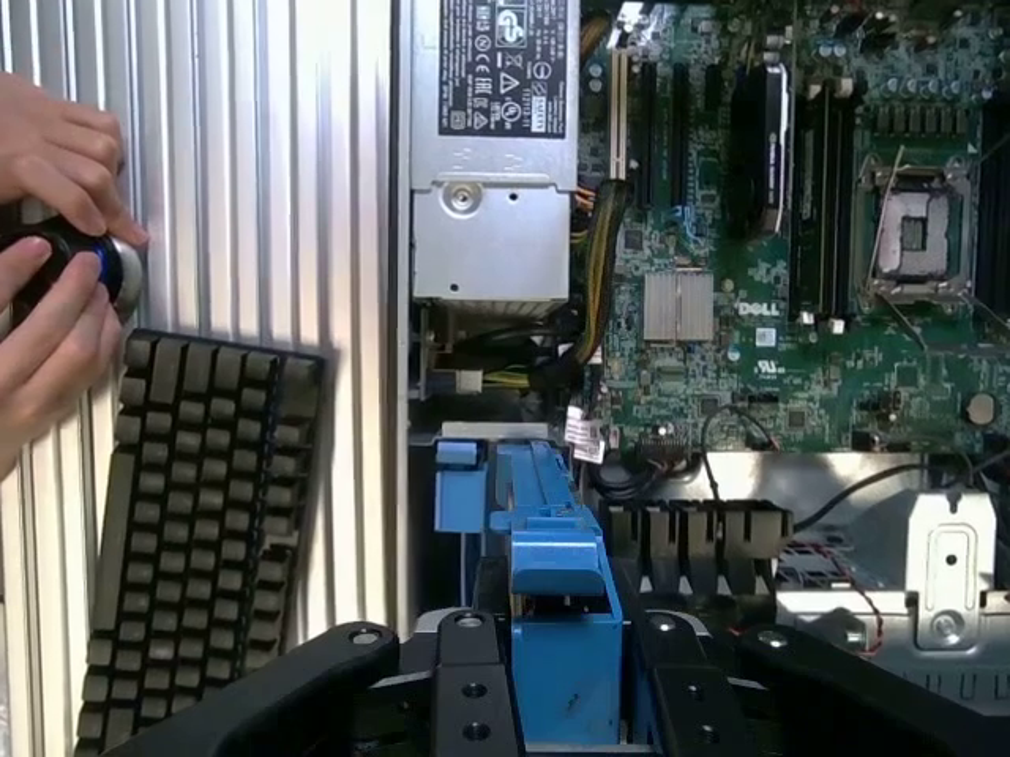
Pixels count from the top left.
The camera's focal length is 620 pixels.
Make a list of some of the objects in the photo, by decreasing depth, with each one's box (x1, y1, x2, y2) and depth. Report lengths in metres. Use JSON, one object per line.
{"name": "green motherboard", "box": [579, 2, 1010, 451], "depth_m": 0.393}
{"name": "black keyboard", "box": [76, 331, 324, 757], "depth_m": 0.388}
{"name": "silver power supply", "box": [410, 0, 579, 317], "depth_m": 0.245}

